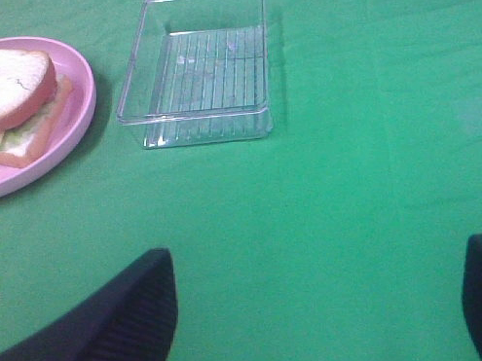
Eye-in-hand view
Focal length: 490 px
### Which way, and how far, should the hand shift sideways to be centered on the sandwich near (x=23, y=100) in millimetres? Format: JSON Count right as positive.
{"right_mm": -246}

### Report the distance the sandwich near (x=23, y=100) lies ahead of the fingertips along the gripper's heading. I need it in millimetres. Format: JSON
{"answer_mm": 325}

